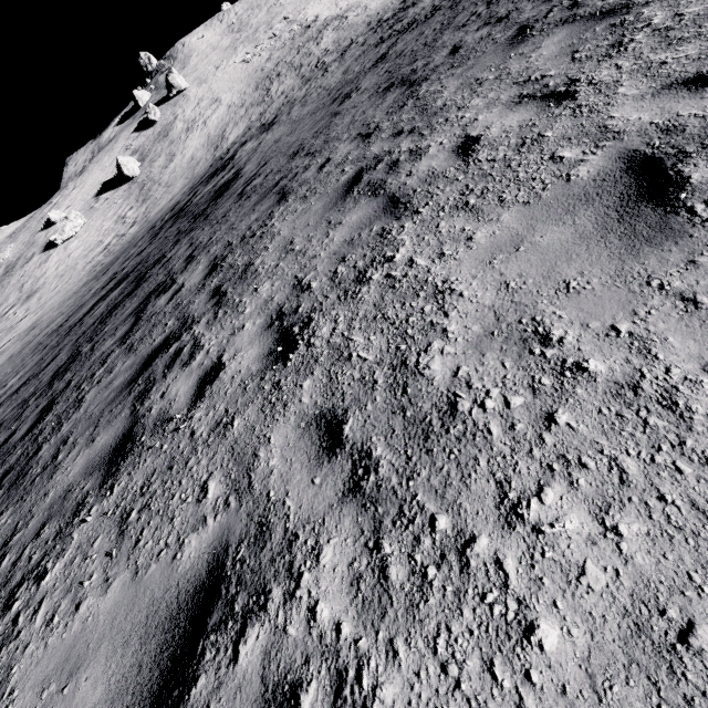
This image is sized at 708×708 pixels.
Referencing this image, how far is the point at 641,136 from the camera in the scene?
2.83 meters

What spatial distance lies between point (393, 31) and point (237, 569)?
24899 mm

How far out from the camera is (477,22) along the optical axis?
8820mm

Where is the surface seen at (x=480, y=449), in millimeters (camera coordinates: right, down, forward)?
(658, 497, 1839)

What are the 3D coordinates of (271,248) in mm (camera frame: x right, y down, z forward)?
(-1309, -1678, 5621)

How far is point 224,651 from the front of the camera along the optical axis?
1802mm

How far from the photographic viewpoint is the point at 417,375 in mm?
2355

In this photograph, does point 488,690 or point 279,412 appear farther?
point 279,412

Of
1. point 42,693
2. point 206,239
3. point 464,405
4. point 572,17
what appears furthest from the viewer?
point 206,239

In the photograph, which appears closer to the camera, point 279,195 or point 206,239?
point 279,195

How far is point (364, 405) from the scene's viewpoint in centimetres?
241

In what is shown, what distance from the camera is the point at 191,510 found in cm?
260

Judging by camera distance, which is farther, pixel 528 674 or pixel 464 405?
pixel 464 405

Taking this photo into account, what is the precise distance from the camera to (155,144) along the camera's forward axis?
40.5 meters

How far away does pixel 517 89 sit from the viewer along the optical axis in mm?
4734

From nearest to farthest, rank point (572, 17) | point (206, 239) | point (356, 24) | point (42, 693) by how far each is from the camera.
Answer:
point (42, 693), point (572, 17), point (206, 239), point (356, 24)

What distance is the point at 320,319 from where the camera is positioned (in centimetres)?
344

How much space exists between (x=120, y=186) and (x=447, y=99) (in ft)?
143

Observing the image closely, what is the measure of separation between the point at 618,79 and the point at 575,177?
1.74 metres

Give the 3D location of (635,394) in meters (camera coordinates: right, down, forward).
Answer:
(1.32, 0.19, 1.66)

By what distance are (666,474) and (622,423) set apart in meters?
0.25

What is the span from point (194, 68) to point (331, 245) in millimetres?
69244

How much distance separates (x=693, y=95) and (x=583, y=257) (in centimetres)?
196
